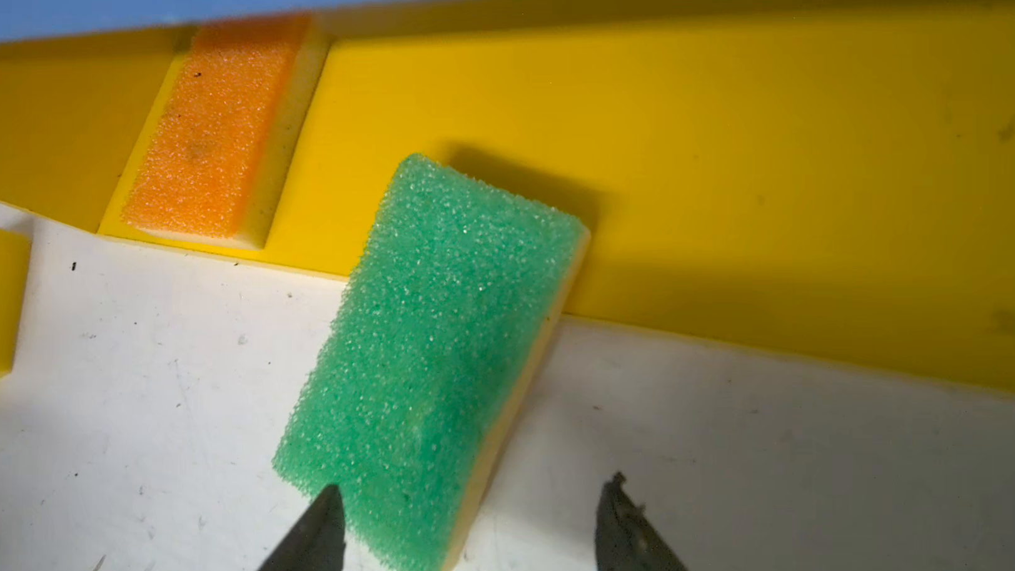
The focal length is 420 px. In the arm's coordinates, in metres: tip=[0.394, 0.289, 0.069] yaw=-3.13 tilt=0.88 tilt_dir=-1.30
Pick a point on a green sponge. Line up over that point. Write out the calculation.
Green sponge: at (423, 363)
Spot straight below the gripper: (515, 481)
Error right in the image: about -0.023 m
Error up in the image: about 0.034 m
Image right, in the arm's axes = (cos(yaw), sin(yaw)) = (cos(-3.13), sin(-3.13)) = (-1.000, -0.012)
Image up, in the arm's axes = (-sin(yaw), cos(yaw)) = (0.012, -1.000)
Move = error right * image right + error up * image up = -0.023 * (-1.000, -0.012) + 0.034 * (0.012, -1.000) = (0.023, -0.034) m
New position = tip + move = (0.394, 0.289) + (0.023, -0.034) = (0.417, 0.255) m
Distance to move = sqrt(0.023^2 + (-0.034)^2) = 0.041 m
Already lined up (within 0.02 m)? 0.041 >= 0.02, so no
